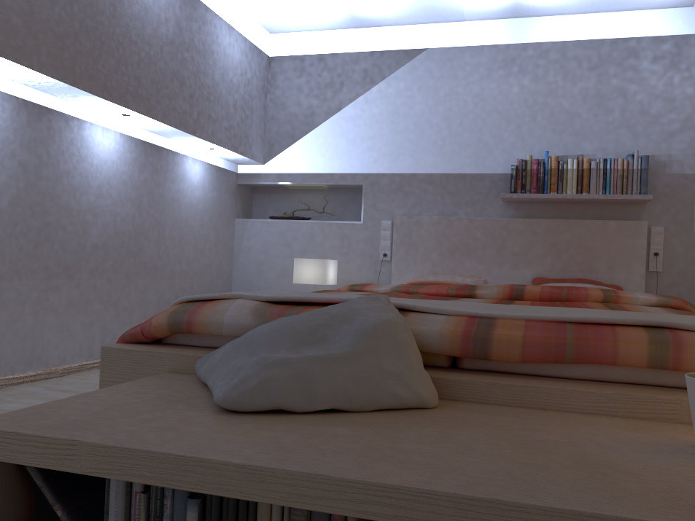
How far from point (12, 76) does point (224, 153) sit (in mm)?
1820

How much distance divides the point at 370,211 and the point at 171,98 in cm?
165

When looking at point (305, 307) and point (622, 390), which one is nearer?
point (622, 390)

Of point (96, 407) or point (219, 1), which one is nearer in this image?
point (96, 407)

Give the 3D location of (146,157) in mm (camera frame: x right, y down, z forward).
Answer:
(-1201, -616, 3885)

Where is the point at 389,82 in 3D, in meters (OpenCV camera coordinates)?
(0.31, -1.29, 4.70)

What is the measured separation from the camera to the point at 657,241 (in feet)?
13.6

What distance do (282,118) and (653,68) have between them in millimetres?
2592

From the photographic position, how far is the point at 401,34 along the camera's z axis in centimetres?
469

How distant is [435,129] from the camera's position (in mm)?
4599

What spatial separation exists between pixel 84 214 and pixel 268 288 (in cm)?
180

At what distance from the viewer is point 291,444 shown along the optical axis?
1082mm

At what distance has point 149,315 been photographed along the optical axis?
3972mm

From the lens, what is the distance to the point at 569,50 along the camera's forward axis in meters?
4.35

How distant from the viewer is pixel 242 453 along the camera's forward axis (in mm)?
1015

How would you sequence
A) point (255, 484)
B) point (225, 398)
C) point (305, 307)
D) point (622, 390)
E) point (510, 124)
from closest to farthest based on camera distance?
point (255, 484) → point (225, 398) → point (622, 390) → point (305, 307) → point (510, 124)

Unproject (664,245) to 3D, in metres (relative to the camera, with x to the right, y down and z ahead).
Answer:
(2.04, -0.10, 4.15)

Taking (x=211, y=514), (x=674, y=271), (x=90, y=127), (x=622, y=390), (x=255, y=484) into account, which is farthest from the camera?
(x=674, y=271)

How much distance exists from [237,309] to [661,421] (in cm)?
110

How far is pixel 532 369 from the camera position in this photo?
1587 mm

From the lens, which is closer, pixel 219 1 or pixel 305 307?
pixel 305 307

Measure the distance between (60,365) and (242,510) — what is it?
255 cm

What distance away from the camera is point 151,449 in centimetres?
102
